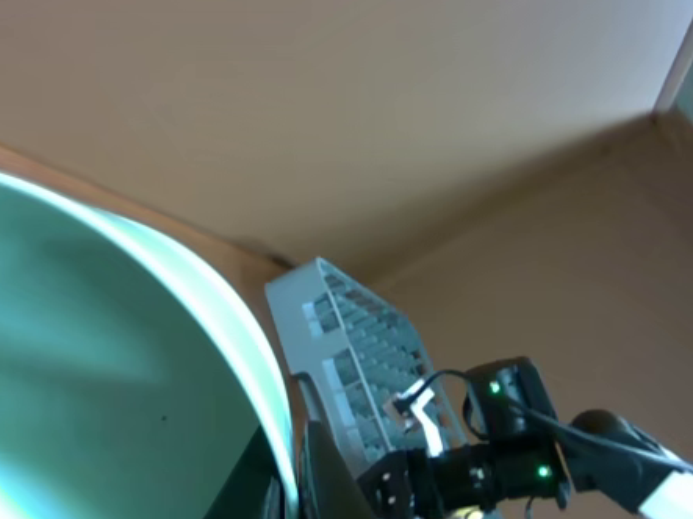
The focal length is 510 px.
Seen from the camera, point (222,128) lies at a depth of 55.9 cm.
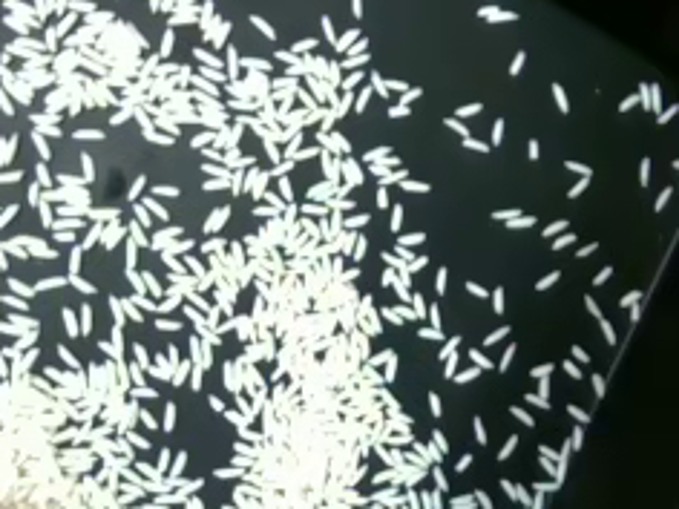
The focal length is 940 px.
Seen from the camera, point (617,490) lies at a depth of 20.3 cm.
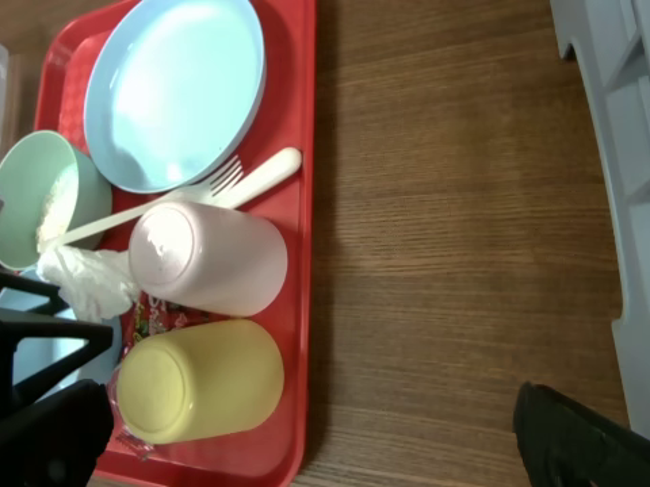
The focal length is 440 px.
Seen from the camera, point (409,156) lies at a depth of 28.9 cm.
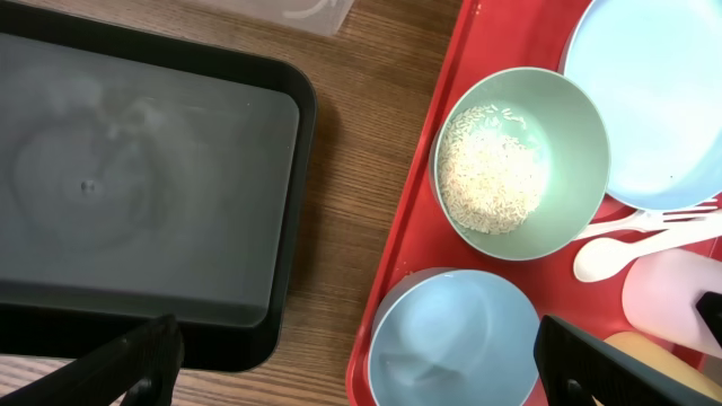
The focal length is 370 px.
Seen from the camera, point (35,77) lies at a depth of 22.0 cm.
